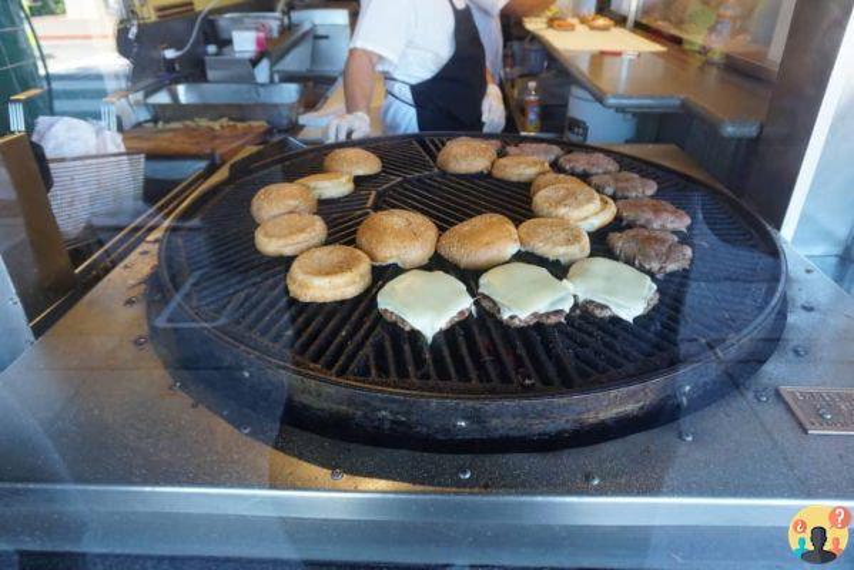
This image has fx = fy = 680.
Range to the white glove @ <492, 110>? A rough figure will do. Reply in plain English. Its depth is about 182 centimetres.
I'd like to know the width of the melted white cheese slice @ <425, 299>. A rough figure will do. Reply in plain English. I'd say 9 centimetres.
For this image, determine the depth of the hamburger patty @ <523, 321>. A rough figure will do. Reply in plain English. 83 centimetres.
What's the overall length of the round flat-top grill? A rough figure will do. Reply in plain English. It's 74 centimetres long.
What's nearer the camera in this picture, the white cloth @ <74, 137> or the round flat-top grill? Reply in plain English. The round flat-top grill is the nearer one.
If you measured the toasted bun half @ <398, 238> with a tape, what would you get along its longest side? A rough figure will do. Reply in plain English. Probably 11 centimetres.
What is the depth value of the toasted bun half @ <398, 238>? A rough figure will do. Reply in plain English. Approximately 96 centimetres.
